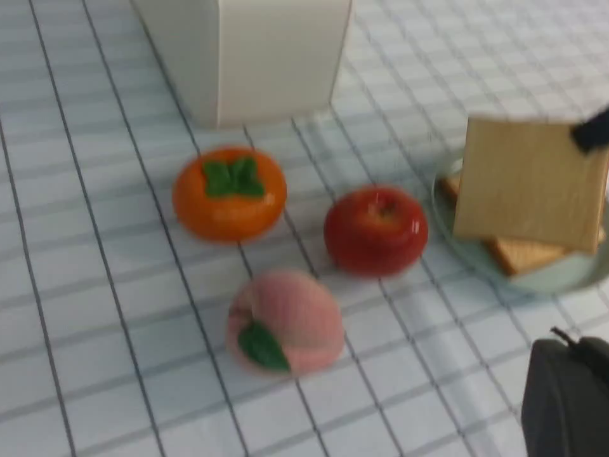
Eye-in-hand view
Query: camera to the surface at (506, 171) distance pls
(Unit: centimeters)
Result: 48.2 cm
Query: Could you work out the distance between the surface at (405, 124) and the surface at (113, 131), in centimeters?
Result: 29.3 cm
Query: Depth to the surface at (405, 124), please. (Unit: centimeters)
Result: 61.5 cm
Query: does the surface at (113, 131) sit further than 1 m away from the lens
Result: no
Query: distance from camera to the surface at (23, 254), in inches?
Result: 17.1 in
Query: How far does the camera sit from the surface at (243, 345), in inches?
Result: 14.0 in
